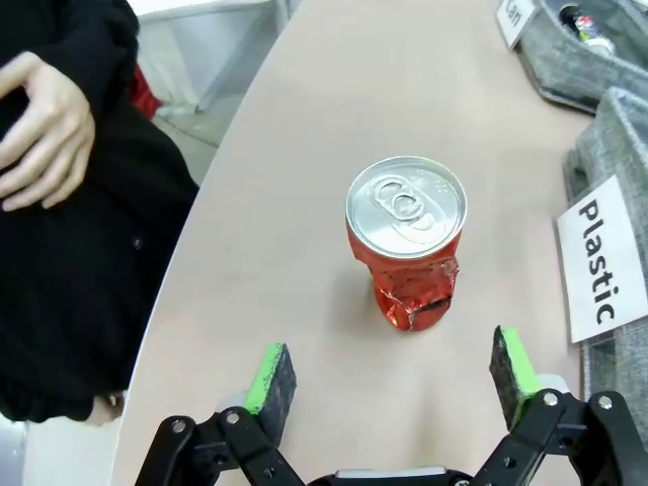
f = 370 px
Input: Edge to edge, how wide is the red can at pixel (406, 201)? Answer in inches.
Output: The red can at pixel (406, 201) is roughly 1.8 inches across.
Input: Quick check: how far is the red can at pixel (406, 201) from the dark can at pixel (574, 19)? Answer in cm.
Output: Measured point to point, the red can at pixel (406, 201) and the dark can at pixel (574, 19) are 51.7 centimeters apart.
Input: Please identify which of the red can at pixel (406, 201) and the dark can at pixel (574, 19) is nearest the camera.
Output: Looking at the red can at pixel (406, 201) and the dark can at pixel (574, 19), what sits nearer the lens is the red can.
